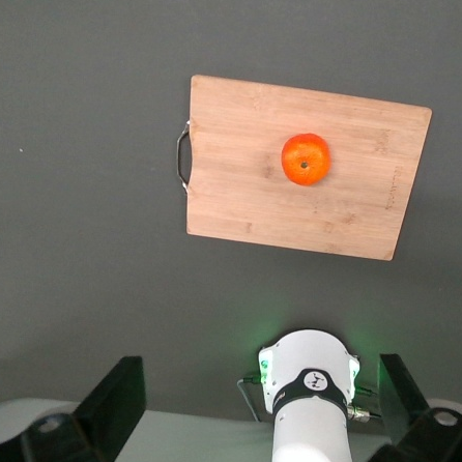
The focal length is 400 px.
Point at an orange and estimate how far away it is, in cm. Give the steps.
Location: (306, 159)
Edge pixels: (302, 133), (309, 186)
Size in the image = √((309 - 302)² + (186 - 133)²) = 53 px
True size ≈ 7.1 cm
Depth = focal length · true size / size in the image = 400 · 7.1 / 53 = 53.6 cm
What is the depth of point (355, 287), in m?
0.682
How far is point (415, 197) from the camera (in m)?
0.612
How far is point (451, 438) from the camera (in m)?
0.096
